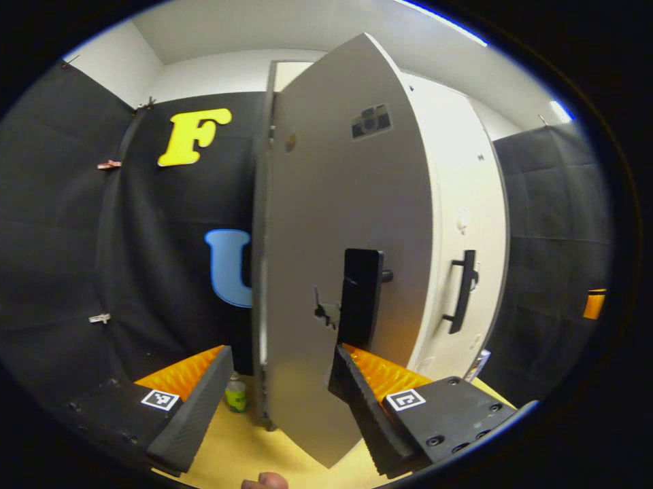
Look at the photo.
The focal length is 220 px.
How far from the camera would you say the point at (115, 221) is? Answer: Close to 0.535 m.
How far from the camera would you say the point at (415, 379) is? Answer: Close to 0.089 m.
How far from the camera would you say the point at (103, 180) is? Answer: Close to 0.467 m.
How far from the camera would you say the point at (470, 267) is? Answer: Close to 0.218 m.
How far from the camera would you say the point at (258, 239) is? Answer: Close to 0.344 m.
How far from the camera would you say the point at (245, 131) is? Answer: Close to 0.719 m.
